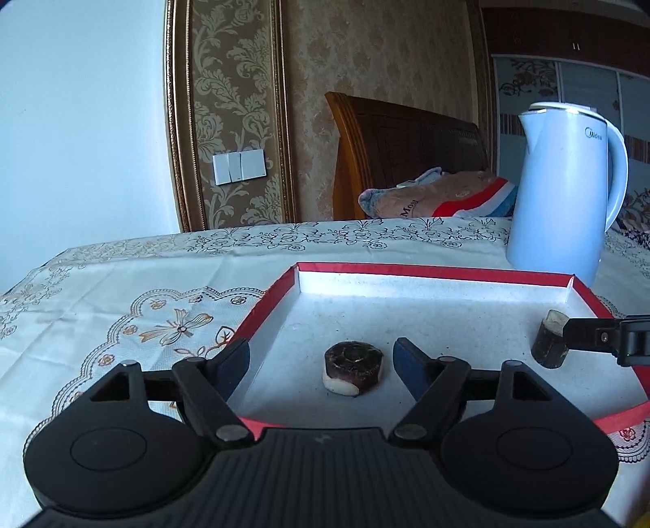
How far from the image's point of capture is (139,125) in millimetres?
649

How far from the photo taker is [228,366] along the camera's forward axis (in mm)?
116

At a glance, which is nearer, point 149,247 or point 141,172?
point 149,247

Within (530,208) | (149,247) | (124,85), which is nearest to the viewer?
(530,208)

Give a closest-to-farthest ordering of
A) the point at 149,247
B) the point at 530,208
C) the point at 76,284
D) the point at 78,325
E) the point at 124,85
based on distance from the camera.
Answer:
the point at 78,325 → the point at 530,208 → the point at 76,284 → the point at 149,247 → the point at 124,85

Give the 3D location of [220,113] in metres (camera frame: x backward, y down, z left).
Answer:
(-0.767, -0.454, 0.294)

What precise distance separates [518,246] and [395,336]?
24.5 centimetres

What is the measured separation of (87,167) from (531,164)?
0.969m

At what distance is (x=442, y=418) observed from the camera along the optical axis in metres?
0.065

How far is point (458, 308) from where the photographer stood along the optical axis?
10.86 inches

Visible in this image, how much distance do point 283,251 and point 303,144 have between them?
76.6 centimetres

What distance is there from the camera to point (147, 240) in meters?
0.545

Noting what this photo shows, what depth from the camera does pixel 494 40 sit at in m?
2.341

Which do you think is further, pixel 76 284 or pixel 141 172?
pixel 141 172

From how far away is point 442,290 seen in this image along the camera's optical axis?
0.952 feet

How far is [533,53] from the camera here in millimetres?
2093

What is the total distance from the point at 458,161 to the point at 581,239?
174.3 centimetres

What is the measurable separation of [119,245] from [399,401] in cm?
60.7

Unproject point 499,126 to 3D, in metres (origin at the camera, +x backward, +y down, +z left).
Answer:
(-2.844, -1.696, -2.086)

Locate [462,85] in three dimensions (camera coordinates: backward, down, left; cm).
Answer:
(-195.2, -151.1, -115.2)

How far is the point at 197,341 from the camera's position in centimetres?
25.5

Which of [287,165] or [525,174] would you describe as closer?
[525,174]

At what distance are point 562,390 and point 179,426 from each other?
0.244 metres
